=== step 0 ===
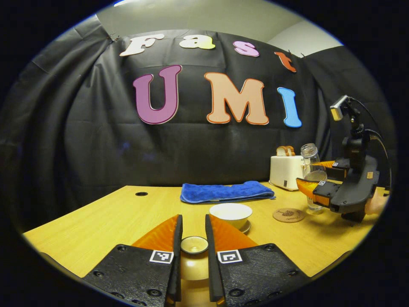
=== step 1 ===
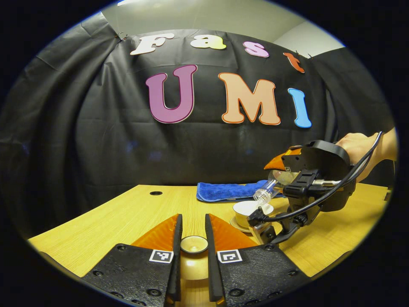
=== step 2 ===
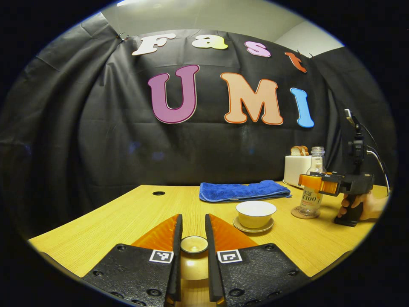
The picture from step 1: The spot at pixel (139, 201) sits 405 mm from the camera.
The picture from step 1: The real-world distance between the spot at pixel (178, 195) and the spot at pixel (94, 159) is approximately 459 mm.
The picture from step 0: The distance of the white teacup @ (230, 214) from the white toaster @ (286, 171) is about 398 mm.
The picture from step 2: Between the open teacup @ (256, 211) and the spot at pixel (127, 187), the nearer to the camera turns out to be the open teacup @ (256, 211).
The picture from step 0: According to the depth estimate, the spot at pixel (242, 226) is 227 mm from the camera.
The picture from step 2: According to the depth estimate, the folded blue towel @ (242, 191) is 429 mm from the camera.
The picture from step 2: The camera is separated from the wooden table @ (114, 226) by 208 mm.
